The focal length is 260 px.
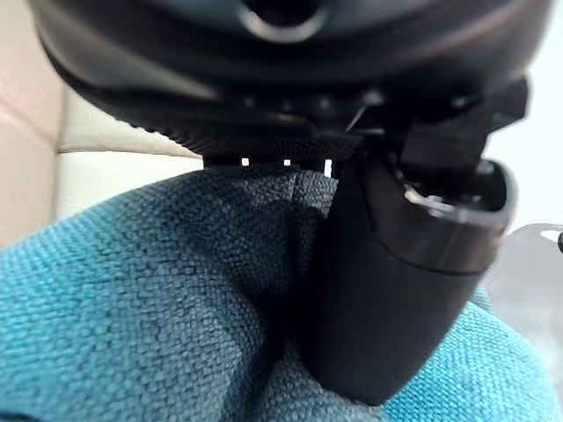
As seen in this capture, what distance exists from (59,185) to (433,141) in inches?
20.84

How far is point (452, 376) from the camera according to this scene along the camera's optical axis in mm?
64

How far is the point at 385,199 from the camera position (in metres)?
0.047

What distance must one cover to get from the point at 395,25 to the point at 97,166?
52.5 cm

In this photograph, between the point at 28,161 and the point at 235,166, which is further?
the point at 28,161

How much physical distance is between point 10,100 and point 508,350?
0.599m

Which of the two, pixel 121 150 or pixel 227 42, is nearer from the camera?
pixel 227 42

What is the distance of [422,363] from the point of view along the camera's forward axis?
58 mm

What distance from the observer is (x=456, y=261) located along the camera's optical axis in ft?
0.149

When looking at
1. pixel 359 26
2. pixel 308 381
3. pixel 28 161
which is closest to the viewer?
pixel 359 26

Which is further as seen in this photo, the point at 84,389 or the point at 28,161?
the point at 28,161

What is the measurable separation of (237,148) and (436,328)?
63mm

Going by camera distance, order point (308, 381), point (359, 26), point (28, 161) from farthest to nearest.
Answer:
point (28, 161), point (308, 381), point (359, 26)

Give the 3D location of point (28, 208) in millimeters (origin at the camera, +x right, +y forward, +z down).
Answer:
(-389, 382, -24)

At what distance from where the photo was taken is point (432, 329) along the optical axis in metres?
0.052

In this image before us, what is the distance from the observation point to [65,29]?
40 mm

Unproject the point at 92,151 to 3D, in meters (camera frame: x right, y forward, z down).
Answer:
(-0.333, 0.436, -0.122)

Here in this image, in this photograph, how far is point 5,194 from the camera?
355 millimetres

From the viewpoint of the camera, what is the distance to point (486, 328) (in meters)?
0.075

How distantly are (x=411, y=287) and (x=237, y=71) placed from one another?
1.94 inches

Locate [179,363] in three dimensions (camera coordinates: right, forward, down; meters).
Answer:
(-0.021, 0.048, 0.026)

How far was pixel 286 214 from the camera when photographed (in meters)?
0.069

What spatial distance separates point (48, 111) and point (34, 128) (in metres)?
0.038
